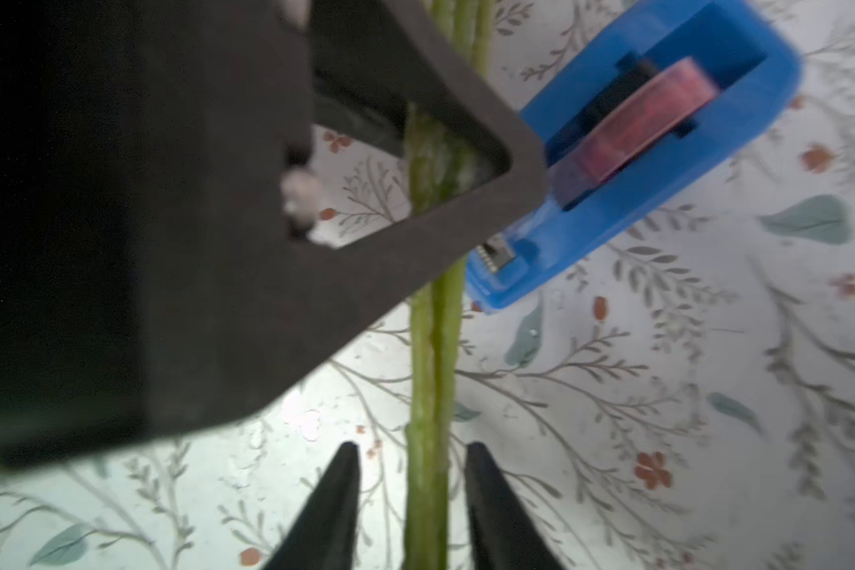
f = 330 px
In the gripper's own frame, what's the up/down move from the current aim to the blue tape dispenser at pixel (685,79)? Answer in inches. 3.7 in up
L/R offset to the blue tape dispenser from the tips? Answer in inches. 3.0 in right
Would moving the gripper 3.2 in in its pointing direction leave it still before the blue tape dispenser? no
